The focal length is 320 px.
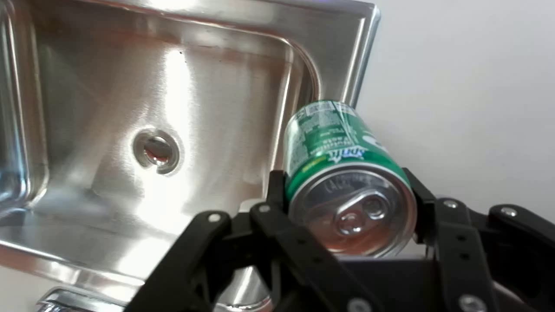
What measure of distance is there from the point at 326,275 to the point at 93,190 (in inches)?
18.41

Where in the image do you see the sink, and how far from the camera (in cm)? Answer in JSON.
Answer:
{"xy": [336, 56], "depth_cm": 26.0}

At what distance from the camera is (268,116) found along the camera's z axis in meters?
0.383

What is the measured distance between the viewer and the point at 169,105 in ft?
1.308

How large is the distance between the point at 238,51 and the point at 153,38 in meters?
0.104

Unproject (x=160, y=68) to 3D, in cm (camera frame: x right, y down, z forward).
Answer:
(-14.5, -10.8, 38.6)

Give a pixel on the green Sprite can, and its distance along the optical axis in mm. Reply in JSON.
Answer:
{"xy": [347, 181], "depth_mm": 132}

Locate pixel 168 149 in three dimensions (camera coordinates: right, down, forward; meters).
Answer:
(-0.148, -0.010, 0.420)

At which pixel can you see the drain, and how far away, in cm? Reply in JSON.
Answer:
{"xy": [156, 151], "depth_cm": 42.5}

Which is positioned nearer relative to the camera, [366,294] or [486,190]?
[366,294]

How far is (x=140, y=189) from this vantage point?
0.446 m

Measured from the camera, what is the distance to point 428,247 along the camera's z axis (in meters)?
0.130

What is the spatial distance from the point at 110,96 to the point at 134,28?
94 mm

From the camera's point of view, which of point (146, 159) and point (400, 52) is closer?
point (400, 52)

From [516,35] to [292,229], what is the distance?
9.75 inches

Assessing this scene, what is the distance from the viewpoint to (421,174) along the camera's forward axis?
0.288m

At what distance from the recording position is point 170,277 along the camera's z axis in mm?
89

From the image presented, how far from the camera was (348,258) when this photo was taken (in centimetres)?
10.0

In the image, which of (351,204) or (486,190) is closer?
(351,204)

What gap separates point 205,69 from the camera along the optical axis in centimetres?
37.5
